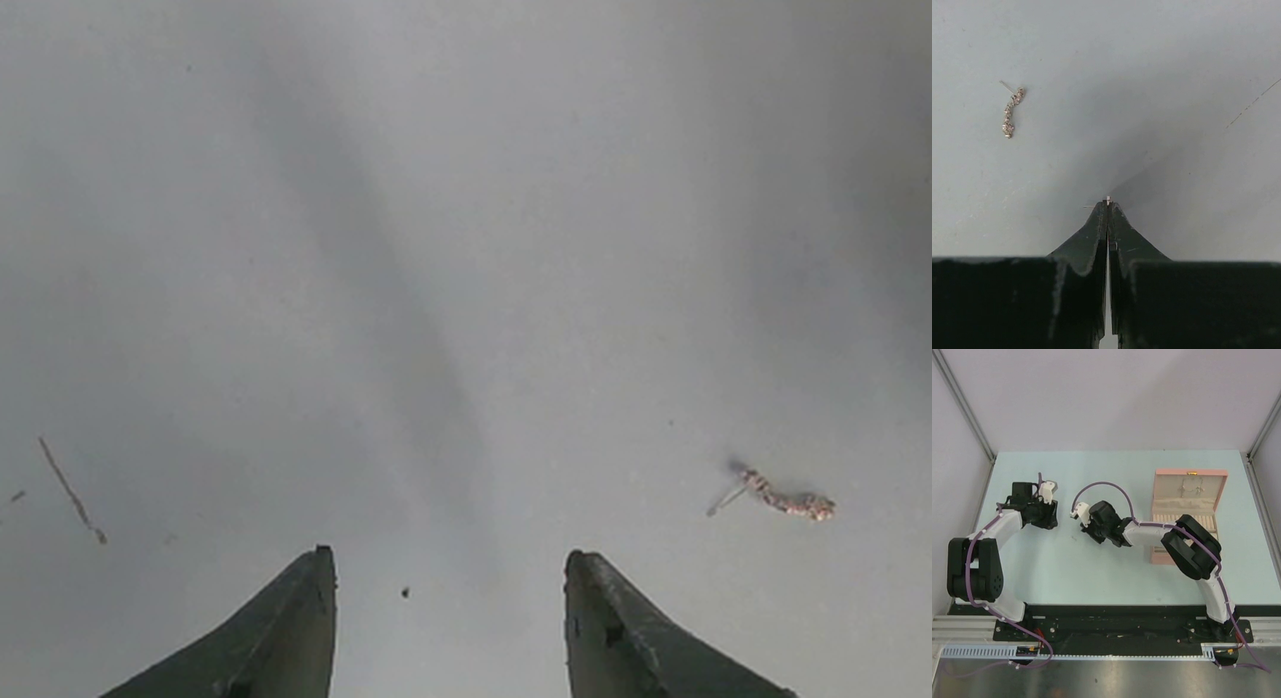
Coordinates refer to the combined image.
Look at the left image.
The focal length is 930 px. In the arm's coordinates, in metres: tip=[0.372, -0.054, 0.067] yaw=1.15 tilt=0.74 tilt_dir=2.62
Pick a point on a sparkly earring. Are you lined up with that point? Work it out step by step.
Sparkly earring: at (781, 502)
Spot straight below the gripper: (428, 509)
Gap right in the image ≈ 0.081 m
Gap up in the image ≈ -0.001 m
Image right, in the arm's axes = (cos(yaw), sin(yaw)) = (cos(1.15), sin(1.15)) = (0.408, 0.913)
Image up, in the arm's axes = (-sin(yaw), cos(yaw)) = (-0.913, 0.408)
Move = gap right · image right + gap up · image up = 0.081 · (0.408, 0.913) + (-0.001) · (-0.913, 0.408) = (0.034, 0.074) m
New position = tip + move = (0.372, -0.054) + (0.034, 0.074) = (0.406, 0.020) m
Distance to move = √(0.034² + 0.074²) = 0.081 m
Lined up (within 0.02 m)? 0.081 ≥ 0.02, so no
